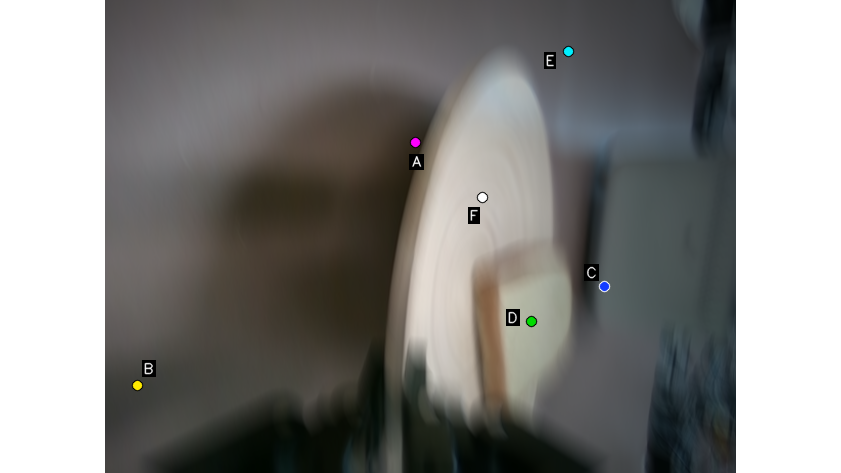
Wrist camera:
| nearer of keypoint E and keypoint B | Keypoint B. |
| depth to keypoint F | 255 mm. |
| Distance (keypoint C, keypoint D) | 300 mm. |
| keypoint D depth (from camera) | 297 mm. |
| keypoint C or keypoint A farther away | Keypoint C. |
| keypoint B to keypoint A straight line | 206 mm. |
